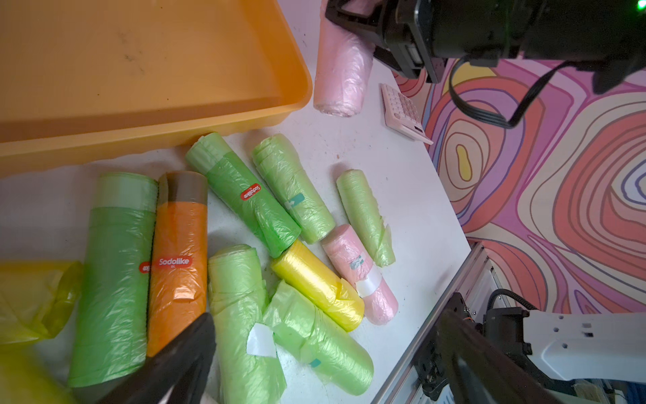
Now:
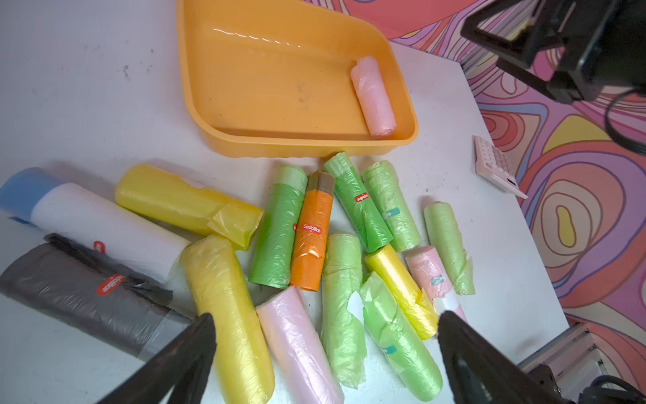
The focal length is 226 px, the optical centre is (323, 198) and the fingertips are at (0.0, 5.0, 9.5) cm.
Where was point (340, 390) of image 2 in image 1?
out of view
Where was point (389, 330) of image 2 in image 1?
[308, 346]
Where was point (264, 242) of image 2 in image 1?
[85, 313]
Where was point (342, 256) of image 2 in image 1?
[229, 285]
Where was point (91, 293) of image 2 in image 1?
out of view
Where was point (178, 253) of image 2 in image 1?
out of view
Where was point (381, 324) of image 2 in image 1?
[298, 342]
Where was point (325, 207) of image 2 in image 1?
[195, 223]
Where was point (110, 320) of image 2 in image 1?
out of view
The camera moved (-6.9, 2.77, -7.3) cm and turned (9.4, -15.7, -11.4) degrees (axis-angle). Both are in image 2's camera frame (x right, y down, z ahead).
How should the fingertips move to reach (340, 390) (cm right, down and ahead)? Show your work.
Match in image 1: out of view, so can't triangulate
Estimated depth ≈ 24.4 cm
Right of the camera ≈ 1.8 cm
Down from the camera ≈ 19.4 cm
From the fingertips = (right, down, depth) - fingertips = (1.8, 19.4, 24.4) - (0.0, 5.0, 9.5) = (1.8, 14.4, 14.9) cm
Would the fingertips close on that exact spot? no
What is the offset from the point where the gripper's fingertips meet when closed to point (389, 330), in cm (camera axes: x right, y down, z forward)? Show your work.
Match in image 1: (308, 346)
Lens distortion: small
Corrected for the turn = (308, 346) rotated by (-9.4, 15.7, 11.4) degrees = (335, 406)
Parallax in y = 406 - 330 = 76 px
Pixels from centre = 406 - 198 = 208 px
Depth = (focal length × move down - pixels from centre × move ahead) / parallax = (226 × 2.77 - 208 × (-7.3)) / 76 = (626.02 - (-1518.4)) / 76 = 2144.42 / 76 = 28.2 cm
Right of the camera ≈ 8.2 cm
Down from the camera ≈ 15.4 cm
From the fingertips = (right, down, depth) - fingertips = (8.2, 15.4, 28.2) - (0.0, 5.0, 9.5) = (8.2, 10.4, 18.7) cm
Would the fingertips close on that exact spot? no
